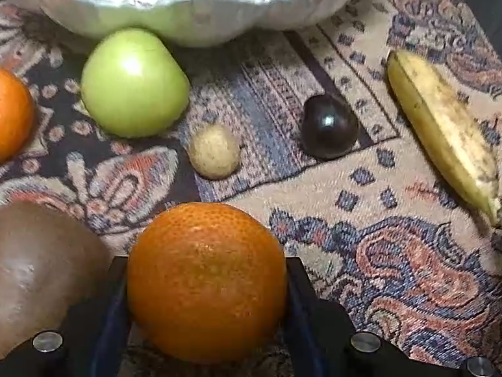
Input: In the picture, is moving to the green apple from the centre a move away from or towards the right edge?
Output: away from
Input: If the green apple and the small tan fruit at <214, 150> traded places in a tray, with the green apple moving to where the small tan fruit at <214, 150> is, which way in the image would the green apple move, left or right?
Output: right
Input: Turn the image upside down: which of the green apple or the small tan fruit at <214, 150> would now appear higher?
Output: the small tan fruit
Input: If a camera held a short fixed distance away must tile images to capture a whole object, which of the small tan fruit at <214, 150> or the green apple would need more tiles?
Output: the green apple
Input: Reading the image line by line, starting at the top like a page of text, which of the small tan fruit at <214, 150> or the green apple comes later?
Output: the small tan fruit
